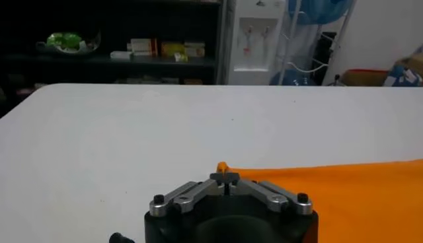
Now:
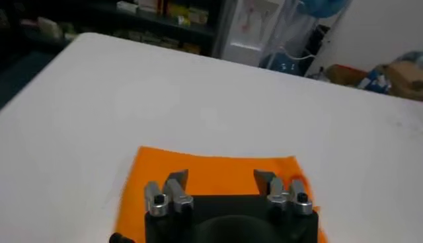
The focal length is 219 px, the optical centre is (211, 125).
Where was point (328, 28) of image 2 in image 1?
[335, 34]
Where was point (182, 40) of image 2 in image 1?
[182, 77]
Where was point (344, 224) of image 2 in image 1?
out of view
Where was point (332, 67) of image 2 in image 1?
[347, 72]
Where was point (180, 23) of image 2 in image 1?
[177, 60]
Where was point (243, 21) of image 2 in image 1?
[243, 44]
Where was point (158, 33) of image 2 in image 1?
[157, 75]
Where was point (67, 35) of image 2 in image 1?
hidden
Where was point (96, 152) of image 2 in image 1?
out of view
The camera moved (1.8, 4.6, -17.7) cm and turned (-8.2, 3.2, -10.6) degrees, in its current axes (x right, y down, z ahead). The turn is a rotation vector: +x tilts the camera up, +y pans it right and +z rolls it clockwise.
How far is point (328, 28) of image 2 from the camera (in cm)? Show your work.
In image 1: (335, 34)
Lens distortion: small
Without the rotation = (335, 34) rotated by (8.2, -3.2, 10.6) degrees = (344, 24)
Shift in x = 344 - 328 = 16 px
Pixels from centre = 344 - 211 = 133 px
Depth = (focal length * move right - pixels from centre * move ahead) / shift = (219 * 1.8 - 133 * (-17.7)) / 16 = (394.2 - (-2354.1)) / 16 = 2748.3 / 16 = 171.8 cm
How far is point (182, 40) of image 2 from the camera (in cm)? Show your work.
In image 1: (182, 77)
Lens distortion: small
Without the rotation = (182, 77) rotated by (8.2, -3.2, 10.6) degrees = (181, 36)
Shift in y = 36 - 40 = -4 px, too small to triangulate
Depth by eye ~ 183.0 cm
